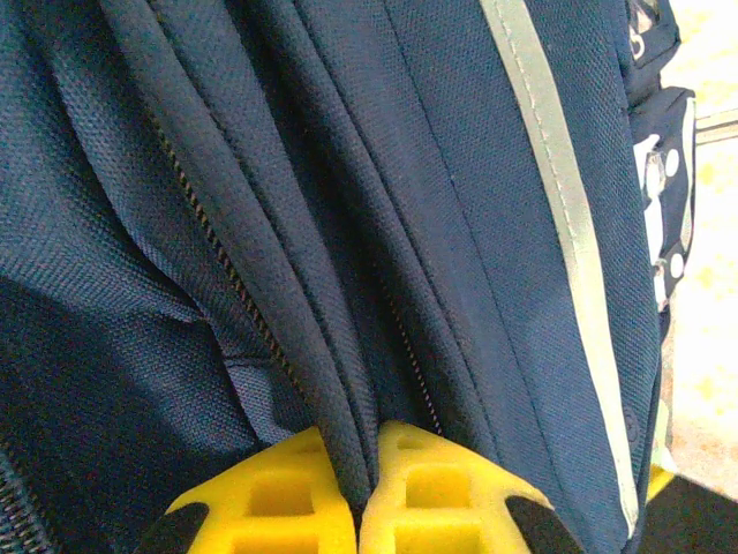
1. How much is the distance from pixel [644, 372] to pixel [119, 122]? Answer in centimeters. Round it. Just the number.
15
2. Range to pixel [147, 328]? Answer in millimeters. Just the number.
77
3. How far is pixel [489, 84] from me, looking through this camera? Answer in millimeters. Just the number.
100
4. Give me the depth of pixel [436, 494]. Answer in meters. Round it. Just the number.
0.07
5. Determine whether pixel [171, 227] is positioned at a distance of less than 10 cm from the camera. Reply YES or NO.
YES
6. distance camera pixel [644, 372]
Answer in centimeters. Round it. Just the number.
13
